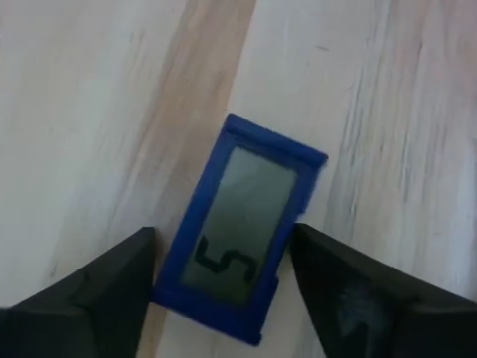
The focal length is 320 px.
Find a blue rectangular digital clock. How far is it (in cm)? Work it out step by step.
Pixel: (218, 281)
Edge pixels: (202, 324), (281, 136)
Span in the image = √((281 − 202)² + (324 − 136)²) = 204 px
True span ≈ 5.8 cm
Distance from the camera = focal length × true span / span in the image = 320 × 5.8 / 204 = 9.1 cm
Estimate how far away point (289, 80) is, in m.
0.109
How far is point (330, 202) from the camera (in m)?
0.105
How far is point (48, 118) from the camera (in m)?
0.106
